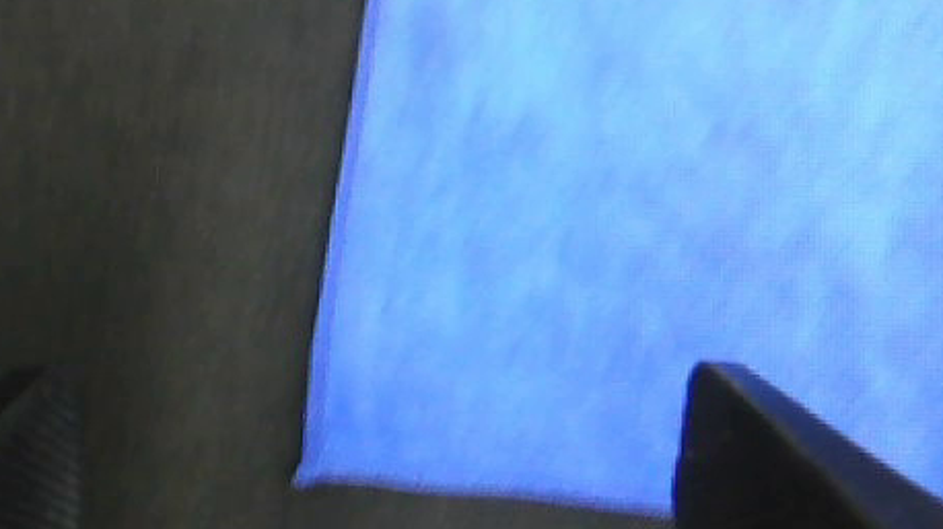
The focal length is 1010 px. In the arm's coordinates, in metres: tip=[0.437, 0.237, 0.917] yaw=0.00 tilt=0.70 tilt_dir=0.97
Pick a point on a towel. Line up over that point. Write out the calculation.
Towel: pixel (670, 116)
Spot straight below the gripper: (79, 400)
Error right in the image ≈ 0.215 m
Error up in the image ≈ 0.106 m
Image right, in the arm's axes = (cos(yaw), sin(yaw)) = (cos(0.00), sin(0.00)) = (1.000, 0.000)
Image up, in the arm's axes = (-sin(yaw), cos(yaw)) = (0.000, 1.000)
Move = error right * image right + error up * image up = 0.215 * (1.000, 0.000) + 0.106 * (0.000, 1.000) = (0.215, 0.106) m
Target = tip + move = (0.437, 0.237) + (0.215, 0.106) = (0.652, 0.343) m
Length of the move = sqrt(0.215^2 + 0.106^2) = 0.240 m
Already lined up (within 0.02 m)? 0.240 >= 0.02, so no
